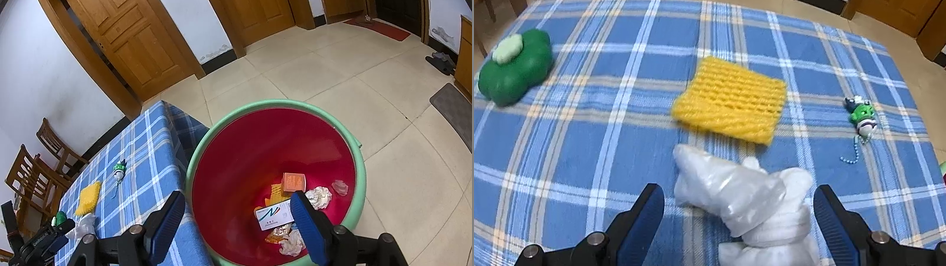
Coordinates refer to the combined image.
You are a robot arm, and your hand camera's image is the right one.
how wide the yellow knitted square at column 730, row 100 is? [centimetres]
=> About 7.8 centimetres, judging by the image.
